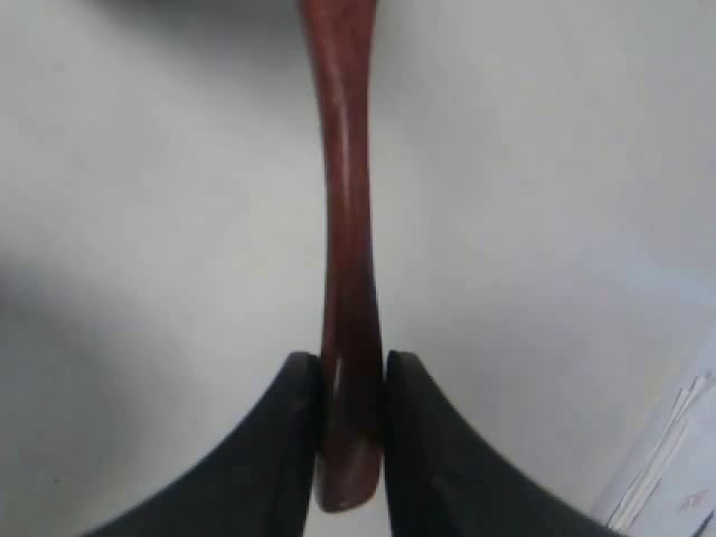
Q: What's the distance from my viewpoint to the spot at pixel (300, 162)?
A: I'd estimate 0.21 meters.
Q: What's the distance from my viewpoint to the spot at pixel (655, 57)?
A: I'd estimate 0.29 meters.
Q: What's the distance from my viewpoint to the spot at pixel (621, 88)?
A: I'd estimate 0.29 meters.
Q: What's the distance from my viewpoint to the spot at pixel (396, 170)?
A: I'd estimate 0.23 meters.
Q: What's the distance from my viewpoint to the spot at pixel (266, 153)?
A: I'd estimate 0.20 meters.
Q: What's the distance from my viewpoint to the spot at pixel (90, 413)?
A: I'd estimate 0.20 meters.
